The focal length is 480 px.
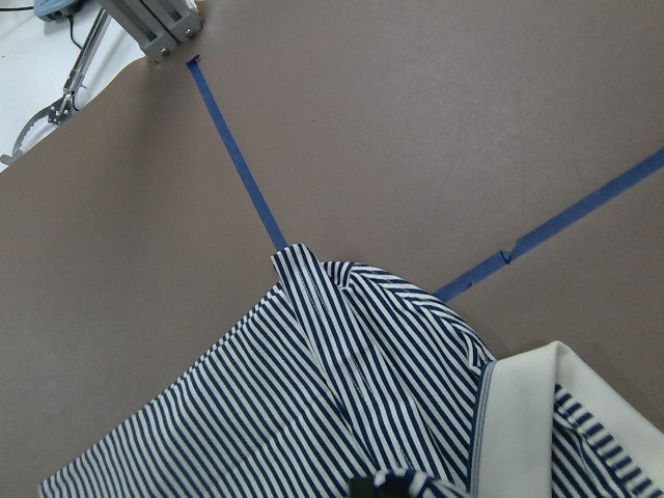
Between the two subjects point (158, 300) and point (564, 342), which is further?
point (158, 300)

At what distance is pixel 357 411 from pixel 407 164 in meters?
0.176

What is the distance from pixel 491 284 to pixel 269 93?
0.852 ft

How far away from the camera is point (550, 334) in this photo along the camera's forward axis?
27.7 cm

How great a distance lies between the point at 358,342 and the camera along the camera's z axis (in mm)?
304

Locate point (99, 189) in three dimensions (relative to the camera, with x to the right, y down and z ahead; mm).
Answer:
(-230, -57, 471)

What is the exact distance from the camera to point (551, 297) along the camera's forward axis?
0.284 m

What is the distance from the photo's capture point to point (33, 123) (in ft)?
2.396

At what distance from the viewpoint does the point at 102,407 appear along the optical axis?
0.378 meters

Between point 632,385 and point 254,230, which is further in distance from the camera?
point 254,230

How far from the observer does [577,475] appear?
9.75 inches

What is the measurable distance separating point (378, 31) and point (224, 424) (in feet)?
1.100

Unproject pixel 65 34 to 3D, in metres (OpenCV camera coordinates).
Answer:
(-0.455, -0.362, 0.813)

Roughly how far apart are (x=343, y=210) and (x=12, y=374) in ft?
1.091

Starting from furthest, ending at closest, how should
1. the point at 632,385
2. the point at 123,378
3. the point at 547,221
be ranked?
the point at 123,378
the point at 547,221
the point at 632,385

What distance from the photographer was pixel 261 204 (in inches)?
15.32

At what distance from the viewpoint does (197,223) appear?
408 mm

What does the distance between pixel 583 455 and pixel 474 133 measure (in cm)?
21.2

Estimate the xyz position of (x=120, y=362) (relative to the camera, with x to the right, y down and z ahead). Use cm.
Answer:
(-17.1, 9.3, 38.6)

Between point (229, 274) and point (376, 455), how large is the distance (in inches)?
6.94

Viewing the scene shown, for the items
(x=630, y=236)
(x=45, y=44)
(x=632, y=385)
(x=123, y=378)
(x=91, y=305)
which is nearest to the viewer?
(x=632, y=385)

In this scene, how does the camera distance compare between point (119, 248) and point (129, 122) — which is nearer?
point (119, 248)

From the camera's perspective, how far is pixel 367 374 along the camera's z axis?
295 millimetres
